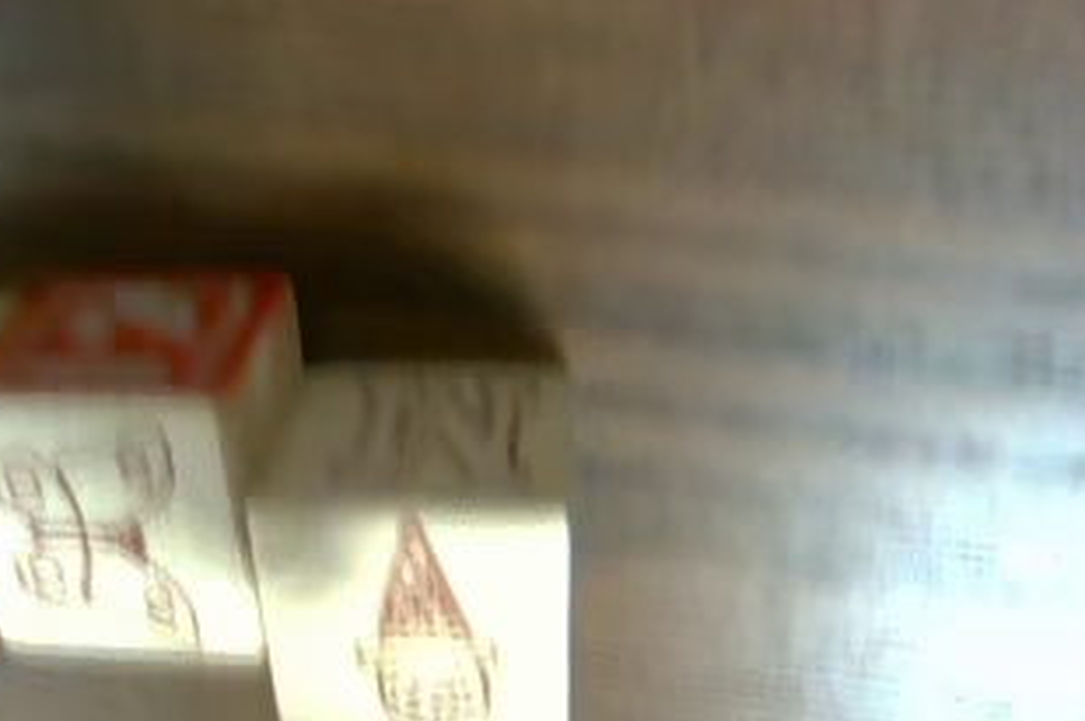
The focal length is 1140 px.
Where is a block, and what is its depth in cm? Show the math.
Location: (407, 505)
Opposite edges: (257, 558), (568, 558)
Span in the image = 568 - 257 = 311 px
Physical span: about 2.9 cm
Depth = focal length * physical span / span in the image = 1140 * 2.9 / 311 = 10.6 cm
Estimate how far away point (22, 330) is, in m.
0.121
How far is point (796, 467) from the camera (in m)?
0.129
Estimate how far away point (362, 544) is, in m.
0.106
